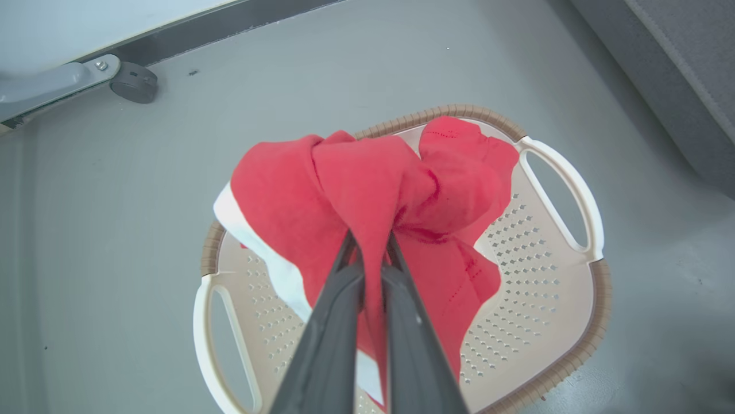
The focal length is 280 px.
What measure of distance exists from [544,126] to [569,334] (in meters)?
0.347

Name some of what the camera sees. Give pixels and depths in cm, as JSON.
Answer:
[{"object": "basket", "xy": [534, 311], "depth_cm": 25.3}]

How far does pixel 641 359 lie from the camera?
1.156 ft

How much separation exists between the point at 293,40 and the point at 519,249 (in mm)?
487

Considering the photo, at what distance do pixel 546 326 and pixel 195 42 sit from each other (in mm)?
646

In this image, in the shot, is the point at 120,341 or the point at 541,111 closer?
the point at 120,341

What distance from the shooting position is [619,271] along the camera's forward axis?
1.260 ft

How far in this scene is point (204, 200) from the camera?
1.364 ft

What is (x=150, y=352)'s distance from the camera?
0.367m

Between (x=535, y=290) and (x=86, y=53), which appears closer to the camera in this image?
(x=535, y=290)

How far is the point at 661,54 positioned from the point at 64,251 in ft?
2.827

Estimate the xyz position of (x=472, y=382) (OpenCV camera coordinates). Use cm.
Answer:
(8.4, 13.1, 22.3)

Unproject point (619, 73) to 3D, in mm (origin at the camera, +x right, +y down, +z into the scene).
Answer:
(416, -243, 443)

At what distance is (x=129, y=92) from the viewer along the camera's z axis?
43.1 cm

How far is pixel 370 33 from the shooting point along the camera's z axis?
47.8cm

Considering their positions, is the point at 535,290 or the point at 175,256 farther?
the point at 175,256

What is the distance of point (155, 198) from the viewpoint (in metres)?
0.418

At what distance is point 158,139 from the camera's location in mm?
440
